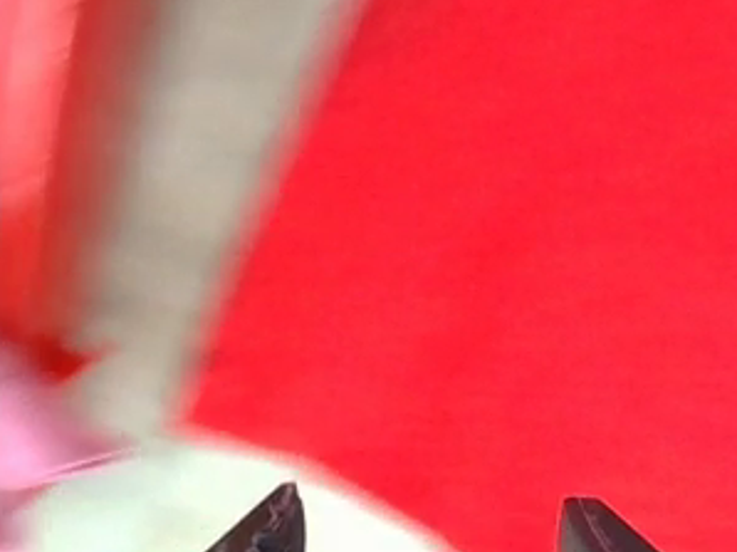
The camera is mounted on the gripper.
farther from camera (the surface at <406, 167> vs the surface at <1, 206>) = the surface at <406, 167>
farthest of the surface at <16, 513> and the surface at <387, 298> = the surface at <387, 298>
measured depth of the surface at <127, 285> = 27.9 cm
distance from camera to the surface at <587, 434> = 25.4 cm
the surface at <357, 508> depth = 28.3 cm
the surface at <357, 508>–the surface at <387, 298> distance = 6.8 cm
